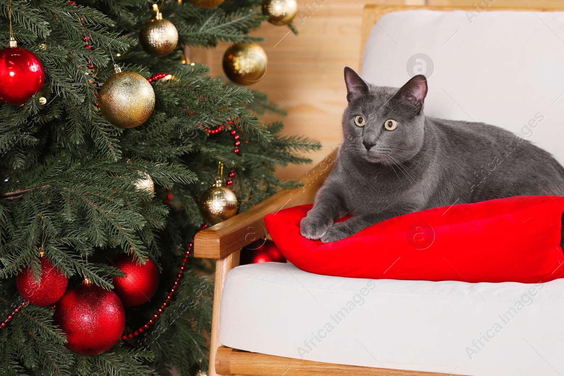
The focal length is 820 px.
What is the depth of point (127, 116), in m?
1.120
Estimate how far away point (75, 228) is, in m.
1.117
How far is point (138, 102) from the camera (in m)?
1.121
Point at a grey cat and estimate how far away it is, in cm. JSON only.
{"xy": [446, 175], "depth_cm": 117.2}
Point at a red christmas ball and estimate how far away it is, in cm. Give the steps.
Position in the image: (90, 319)
Edges: (72, 287), (106, 350)
Apparent size = √((106 − 72)² + (350 − 287)²) = 72 px
Real size ≈ 10.0 cm
Depth = focal length × real size ÷ apparent size = 820 × 10.0 ÷ 72 = 113.9 cm
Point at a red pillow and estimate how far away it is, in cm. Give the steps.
Position in the image: (439, 244)
Edges: (278, 247), (558, 241)
Apparent size = √((558 − 278)² + (247 − 241)²) = 280 px
Real size ≈ 35.1 cm
Depth = focal length × real size ÷ apparent size = 820 × 35.1 ÷ 280 = 102.8 cm
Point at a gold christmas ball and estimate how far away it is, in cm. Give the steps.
Position in the image: (126, 99)
Edges: (117, 68), (132, 128)
Apparent size = √((132 − 117)² + (128 − 68)²) = 62 px
Real size ≈ 8.4 cm
Depth = focal length × real size ÷ apparent size = 820 × 8.4 ÷ 62 = 111.1 cm
